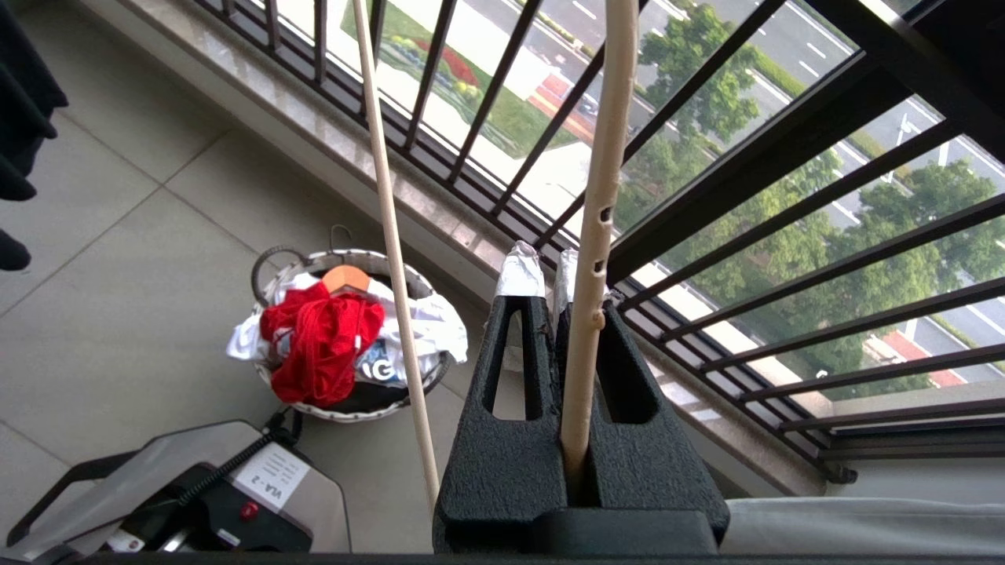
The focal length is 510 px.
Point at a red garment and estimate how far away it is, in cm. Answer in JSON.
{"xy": [326, 318], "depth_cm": 91.6}
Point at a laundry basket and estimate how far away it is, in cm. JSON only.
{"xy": [374, 401], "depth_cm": 98.2}
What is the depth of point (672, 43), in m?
0.687
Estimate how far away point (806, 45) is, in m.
0.606
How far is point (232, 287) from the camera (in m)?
1.274
